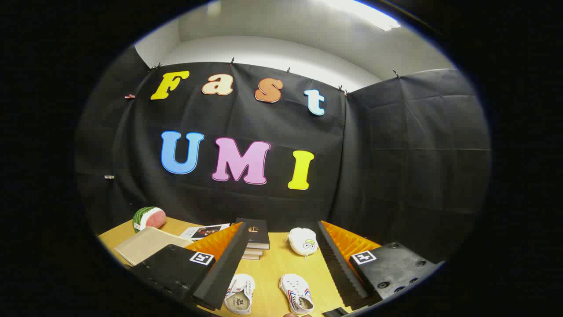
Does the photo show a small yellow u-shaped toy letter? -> nope
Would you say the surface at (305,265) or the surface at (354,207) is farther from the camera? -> It would be the surface at (354,207).
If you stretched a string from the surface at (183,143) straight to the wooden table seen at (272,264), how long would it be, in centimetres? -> Close to 93.2 cm.
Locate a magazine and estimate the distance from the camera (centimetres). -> (204,231), 52.4 cm
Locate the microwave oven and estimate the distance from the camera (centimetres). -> I don't see any microwave oven in this image.
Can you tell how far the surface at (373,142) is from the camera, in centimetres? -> About 100.3 cm.
